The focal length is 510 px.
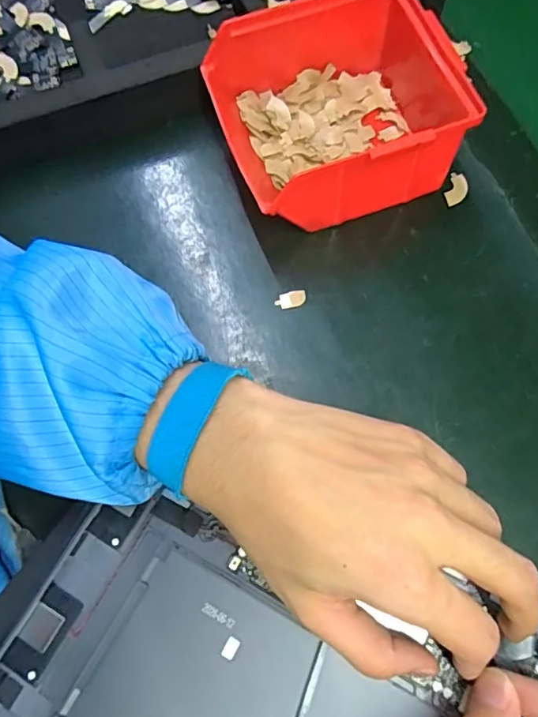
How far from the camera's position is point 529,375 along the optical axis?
28.9cm

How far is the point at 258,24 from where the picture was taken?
1.002ft

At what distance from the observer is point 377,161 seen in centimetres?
27.2

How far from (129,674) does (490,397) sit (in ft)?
0.764

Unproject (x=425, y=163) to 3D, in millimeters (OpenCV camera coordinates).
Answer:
(90, -112, 290)

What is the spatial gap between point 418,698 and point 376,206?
0.876 ft

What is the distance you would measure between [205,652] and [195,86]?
0.330 m

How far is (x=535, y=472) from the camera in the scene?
0.272 meters

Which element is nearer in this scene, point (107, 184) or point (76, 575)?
point (76, 575)

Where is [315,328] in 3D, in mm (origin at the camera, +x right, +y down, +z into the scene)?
(29, -18, 303)

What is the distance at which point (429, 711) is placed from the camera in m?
0.219

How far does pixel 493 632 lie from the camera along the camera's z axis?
0.186 m

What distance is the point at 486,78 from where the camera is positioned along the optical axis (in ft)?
1.240

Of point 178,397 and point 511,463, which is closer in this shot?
point 178,397

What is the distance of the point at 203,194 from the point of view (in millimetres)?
340

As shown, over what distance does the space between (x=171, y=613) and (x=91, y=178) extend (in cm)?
27.9

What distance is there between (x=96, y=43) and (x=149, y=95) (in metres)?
0.078

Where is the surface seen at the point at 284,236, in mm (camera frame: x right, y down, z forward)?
(10, -78, 328)

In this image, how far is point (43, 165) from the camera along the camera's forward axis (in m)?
0.345

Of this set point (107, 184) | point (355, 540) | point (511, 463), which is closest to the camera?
point (355, 540)

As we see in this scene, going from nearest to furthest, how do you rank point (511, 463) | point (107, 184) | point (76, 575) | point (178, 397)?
point (178, 397) → point (76, 575) → point (511, 463) → point (107, 184)

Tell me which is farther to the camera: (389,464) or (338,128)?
(338,128)

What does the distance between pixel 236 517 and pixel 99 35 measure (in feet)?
1.160
